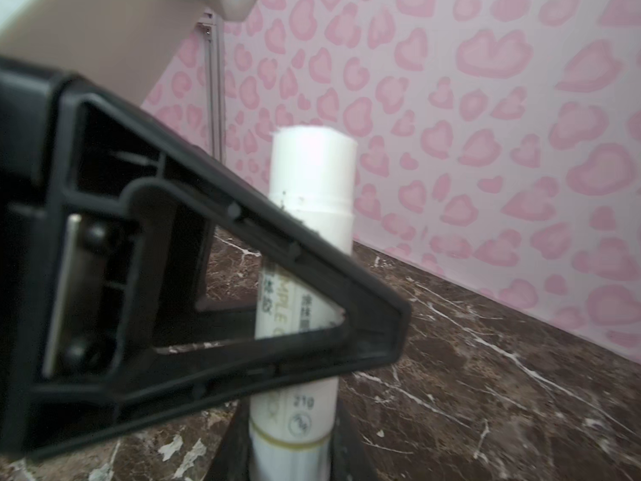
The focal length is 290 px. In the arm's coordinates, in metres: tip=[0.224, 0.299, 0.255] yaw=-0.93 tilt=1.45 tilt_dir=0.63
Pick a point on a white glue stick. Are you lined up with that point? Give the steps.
White glue stick: pixel (313, 152)
Where the gripper would land if lowered vertically: (283, 393)
Error right in the picture ~ 0.004 m
Error up in the picture ~ 0.020 m
Picture right, in the arm's axes = (cos(yaw), sin(yaw)) = (cos(-0.93), sin(-0.93)) = (0.598, -0.802)
Picture up, in the arm's axes = (-sin(yaw), cos(yaw)) = (0.802, 0.598)
Move = error right * picture right + error up * picture up = 0.004 * (0.598, -0.802) + 0.020 * (0.802, 0.598) = (0.018, 0.009) m
Target = tip + move = (0.224, 0.299) + (0.018, 0.009) = (0.242, 0.308) m
Length of the move = sqrt(0.018**2 + 0.009**2) = 0.02012 m
Lined up (within 0.02 m)? 0.02012 >= 0.02, so no
